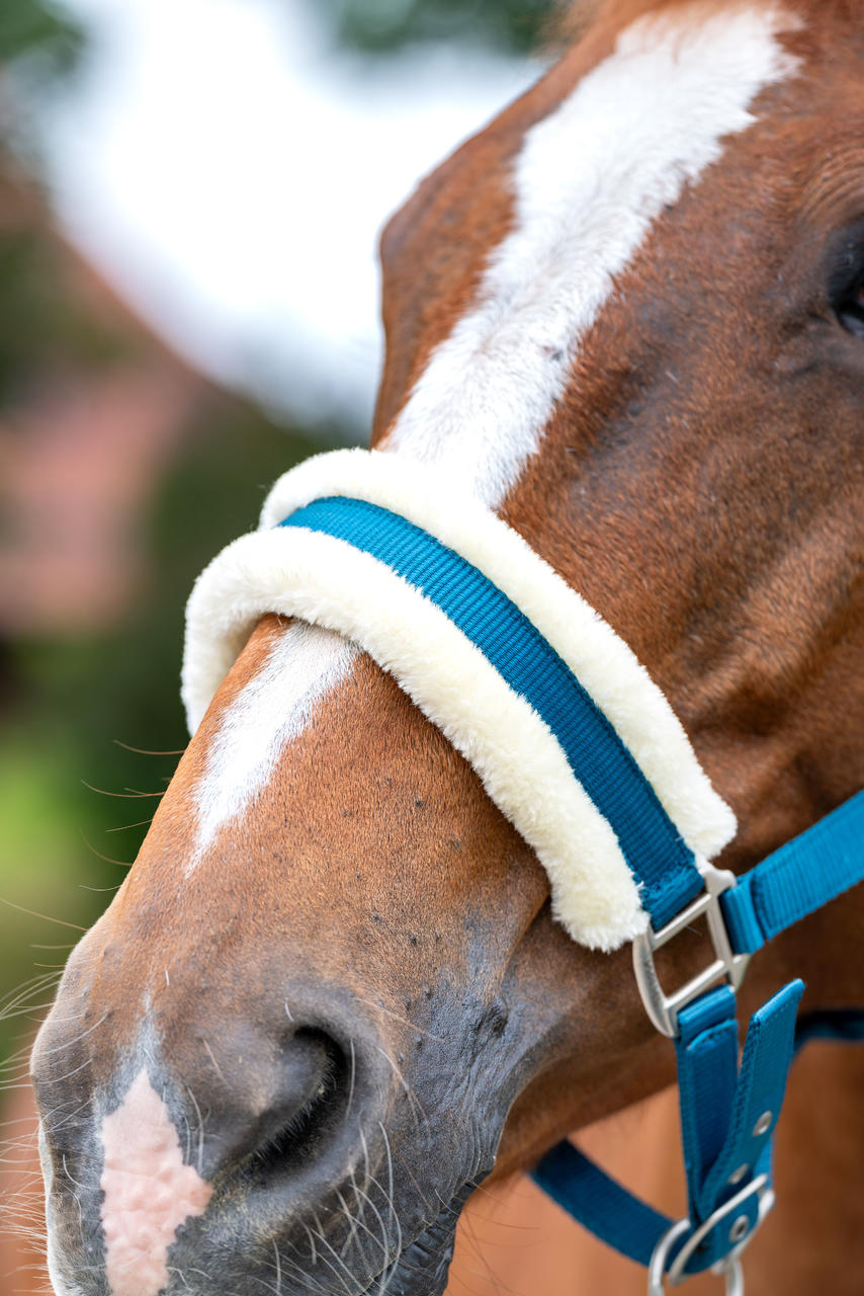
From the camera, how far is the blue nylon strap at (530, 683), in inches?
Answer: Around 20.2 inches.
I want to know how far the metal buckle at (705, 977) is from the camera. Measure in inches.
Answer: About 21.7 inches.
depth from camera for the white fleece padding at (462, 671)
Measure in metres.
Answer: It's about 0.501 metres away.
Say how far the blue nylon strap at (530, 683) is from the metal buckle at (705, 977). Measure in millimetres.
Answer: Around 120 millimetres, point to point.
